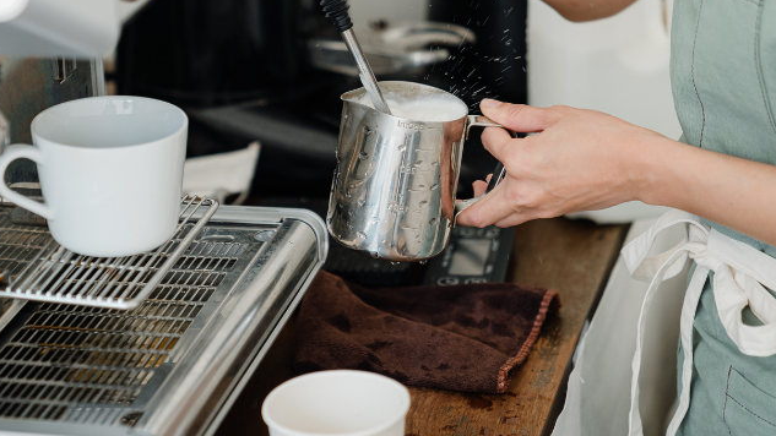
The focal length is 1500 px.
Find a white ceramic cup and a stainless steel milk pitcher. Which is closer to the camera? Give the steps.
White ceramic cup: at (104, 173), depth ≈ 87.1 cm
Stainless steel milk pitcher: at (397, 178), depth ≈ 96.2 cm
Compare the depths: 87.1 < 96.2
Closer: white ceramic cup
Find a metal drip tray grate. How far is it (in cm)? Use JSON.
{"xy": [97, 350], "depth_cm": 93.5}
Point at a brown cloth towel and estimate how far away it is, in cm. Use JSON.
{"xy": [421, 332], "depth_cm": 109.8}
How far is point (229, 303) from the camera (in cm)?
95.4
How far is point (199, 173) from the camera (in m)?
1.393
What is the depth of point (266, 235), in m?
1.045
